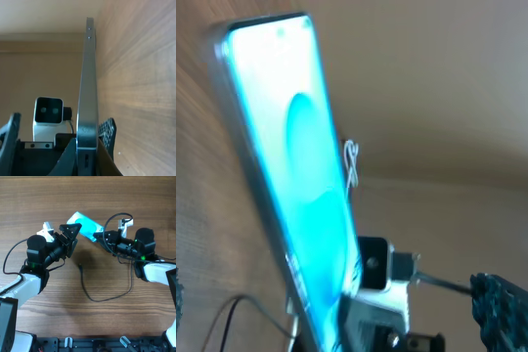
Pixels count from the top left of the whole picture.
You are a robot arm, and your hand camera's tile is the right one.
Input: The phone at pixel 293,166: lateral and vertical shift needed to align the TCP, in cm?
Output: left by 1.4 / up by 2.4
